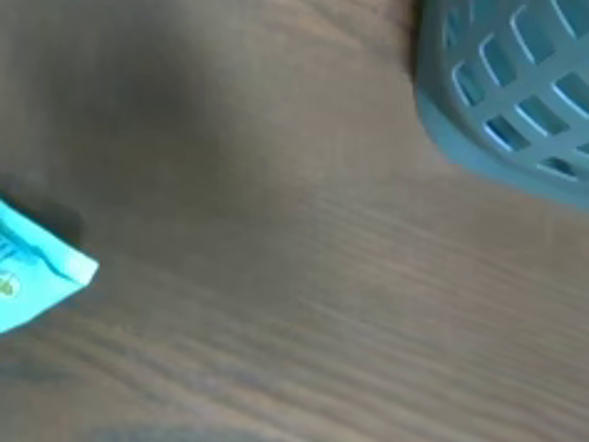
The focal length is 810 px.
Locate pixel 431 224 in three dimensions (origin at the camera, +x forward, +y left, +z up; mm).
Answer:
(373, -58, -1)

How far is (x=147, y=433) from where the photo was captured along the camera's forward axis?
298 millimetres

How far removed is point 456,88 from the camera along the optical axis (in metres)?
0.34

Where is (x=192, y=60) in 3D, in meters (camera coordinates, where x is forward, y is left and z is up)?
(0.347, 0.045, 0.070)

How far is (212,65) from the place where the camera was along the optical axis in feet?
1.15

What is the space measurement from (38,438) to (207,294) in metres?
0.08

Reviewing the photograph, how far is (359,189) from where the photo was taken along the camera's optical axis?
36.3 centimetres

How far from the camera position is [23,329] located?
288 millimetres

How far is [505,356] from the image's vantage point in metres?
0.37

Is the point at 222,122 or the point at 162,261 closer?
the point at 162,261

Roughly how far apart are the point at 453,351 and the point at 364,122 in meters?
0.10

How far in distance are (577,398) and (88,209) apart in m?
0.22

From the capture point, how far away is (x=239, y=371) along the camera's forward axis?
31.9cm

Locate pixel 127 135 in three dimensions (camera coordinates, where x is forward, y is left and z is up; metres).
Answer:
(0.325, 0.069, 0.035)

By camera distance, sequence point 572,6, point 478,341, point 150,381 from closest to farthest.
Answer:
point 572,6, point 150,381, point 478,341

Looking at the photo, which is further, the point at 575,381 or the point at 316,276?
the point at 575,381

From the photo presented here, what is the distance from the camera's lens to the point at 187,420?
1.001 ft

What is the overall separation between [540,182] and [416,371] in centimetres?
10.4

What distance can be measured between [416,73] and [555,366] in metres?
0.14

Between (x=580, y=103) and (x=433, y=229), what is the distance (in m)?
0.09

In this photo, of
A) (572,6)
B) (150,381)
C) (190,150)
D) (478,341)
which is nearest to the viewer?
(572,6)

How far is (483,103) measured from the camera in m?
0.33

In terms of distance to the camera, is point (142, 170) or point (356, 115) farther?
point (356, 115)
